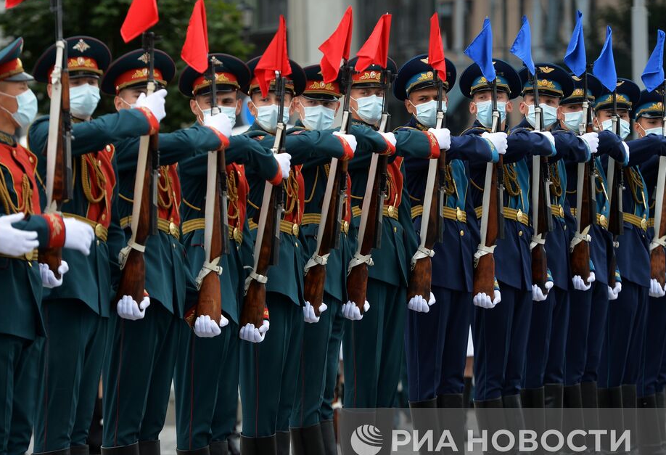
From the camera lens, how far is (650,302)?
71.8 ft

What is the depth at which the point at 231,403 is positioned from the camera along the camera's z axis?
15.5 meters

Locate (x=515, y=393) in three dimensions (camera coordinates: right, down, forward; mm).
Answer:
(1061, 967, 19844)

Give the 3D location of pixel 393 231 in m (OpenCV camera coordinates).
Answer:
(0.32, 0.02, 18.00)

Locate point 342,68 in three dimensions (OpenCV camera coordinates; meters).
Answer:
(0.05, -0.81, 17.37)

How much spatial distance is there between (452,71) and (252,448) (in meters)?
3.70

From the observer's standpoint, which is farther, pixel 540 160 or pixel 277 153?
pixel 540 160

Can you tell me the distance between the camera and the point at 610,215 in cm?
2100

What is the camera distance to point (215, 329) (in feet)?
48.1

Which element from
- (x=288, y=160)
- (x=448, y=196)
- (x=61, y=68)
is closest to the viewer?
(x=61, y=68)

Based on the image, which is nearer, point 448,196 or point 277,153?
point 277,153

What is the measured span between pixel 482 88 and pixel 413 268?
1.81 metres

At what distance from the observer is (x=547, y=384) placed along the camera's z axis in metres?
20.5

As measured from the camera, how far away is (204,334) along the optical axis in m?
14.6

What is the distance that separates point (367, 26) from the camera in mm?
58056

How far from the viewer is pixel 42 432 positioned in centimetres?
1363

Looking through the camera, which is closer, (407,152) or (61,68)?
(61,68)

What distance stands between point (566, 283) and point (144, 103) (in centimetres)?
681

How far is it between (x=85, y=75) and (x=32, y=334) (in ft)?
5.43

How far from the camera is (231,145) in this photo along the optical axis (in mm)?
15055

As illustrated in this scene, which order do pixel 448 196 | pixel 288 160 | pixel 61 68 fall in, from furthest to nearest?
pixel 448 196 → pixel 288 160 → pixel 61 68

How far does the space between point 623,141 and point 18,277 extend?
26.8ft

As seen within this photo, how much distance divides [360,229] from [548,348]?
10.8 feet
